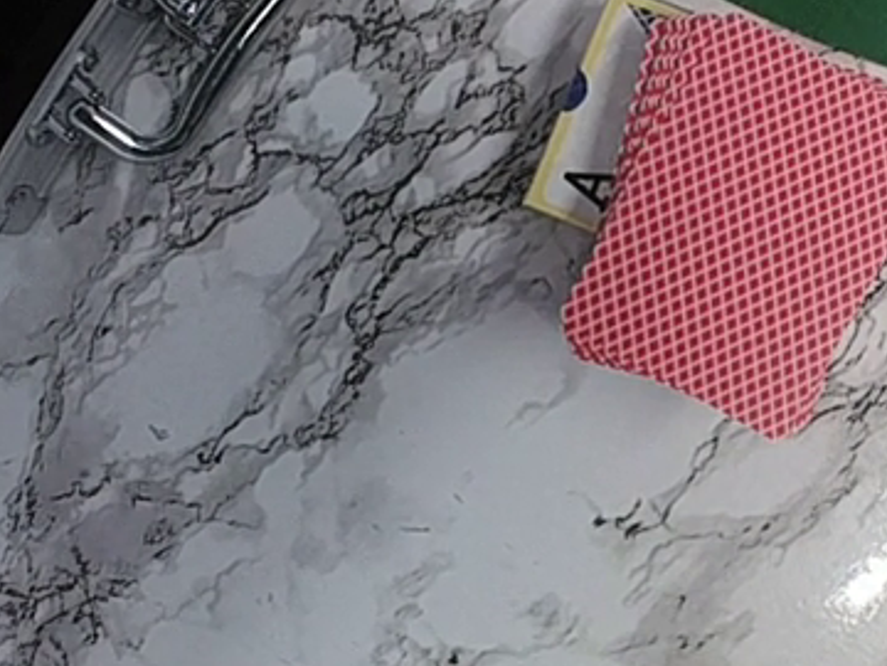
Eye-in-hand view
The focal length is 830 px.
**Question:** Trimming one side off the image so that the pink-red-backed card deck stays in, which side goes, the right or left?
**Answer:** Left.

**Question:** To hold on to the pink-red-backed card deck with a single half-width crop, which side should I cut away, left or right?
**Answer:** Left.

